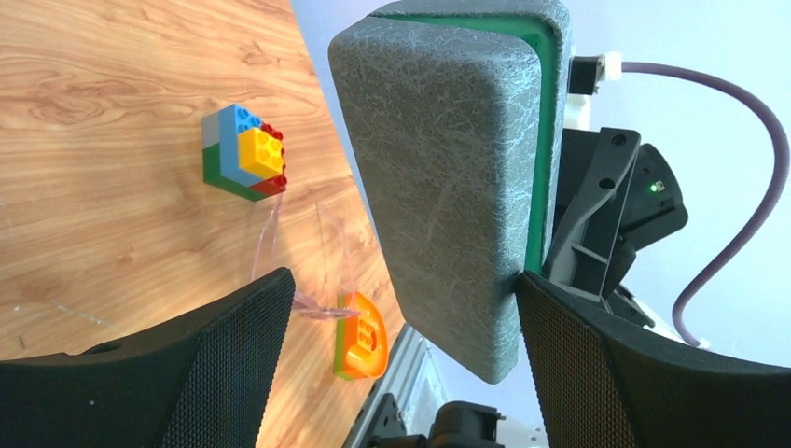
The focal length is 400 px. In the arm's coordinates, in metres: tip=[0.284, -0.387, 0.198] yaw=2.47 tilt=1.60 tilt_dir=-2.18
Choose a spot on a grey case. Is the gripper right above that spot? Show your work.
Grey case: pixel (437, 83)
Where the gripper would land: (66, 367)
Offset right in the picture ≈ -0.058 m, after correcting for the viewing angle (in raw pixels, the point is right of the landing spot)
Offset up in the picture ≈ 0.014 m
Picture right, in the arm's axes = (cos(yaw), sin(yaw)) = (cos(2.47), sin(2.47)) = (-0.783, 0.622)
Picture up, in the arm's axes = (-sin(yaw), cos(yaw)) = (-0.622, -0.783)
Move = offset right · picture right + offset up · picture up = -0.058 · (-0.783, 0.622) + 0.014 · (-0.622, -0.783) = (0.037, -0.047) m
Goal = tip + move = (0.284, -0.387) + (0.037, -0.047) = (0.321, -0.434) m
Length of the move = √(0.037² + (-0.047)²) = 0.060 m
Lined up (within 0.02 m)? 0.060 ≥ 0.02, so no
